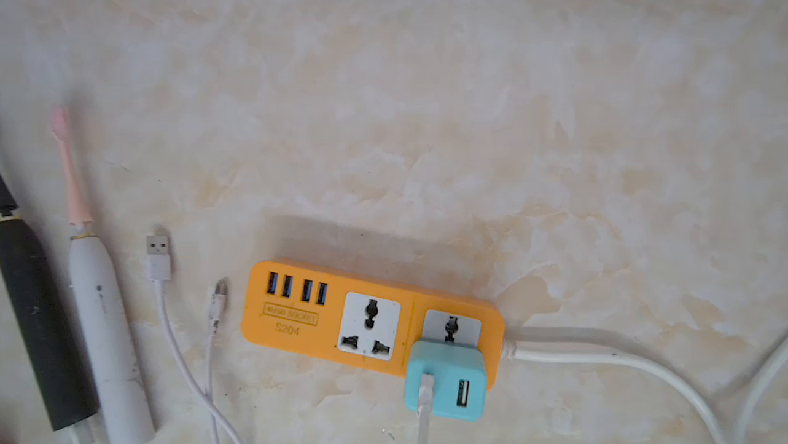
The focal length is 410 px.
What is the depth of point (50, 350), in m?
0.26
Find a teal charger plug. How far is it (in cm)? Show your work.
Pixel: (456, 369)
Edge pixels: (407, 374), (486, 386)
Apparent size = √((486 - 407)² + (386 - 374)²) = 80 px
Actual size ≈ 3.9 cm
Depth = focal length · actual size / apparent size = 410 · 3.9 / 80 = 20.0 cm
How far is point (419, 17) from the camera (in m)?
0.27
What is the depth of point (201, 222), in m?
0.28
